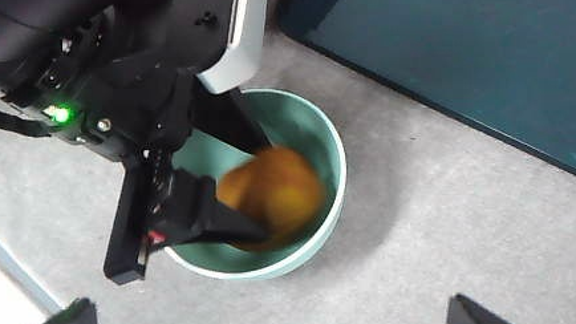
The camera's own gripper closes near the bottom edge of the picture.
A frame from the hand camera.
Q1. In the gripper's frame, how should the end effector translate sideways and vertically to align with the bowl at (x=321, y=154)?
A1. The gripper should go 30 millimetres right and 50 millimetres down.

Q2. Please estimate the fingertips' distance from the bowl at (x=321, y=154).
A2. I estimate 247 millimetres.

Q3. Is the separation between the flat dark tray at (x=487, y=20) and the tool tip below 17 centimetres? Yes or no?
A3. no

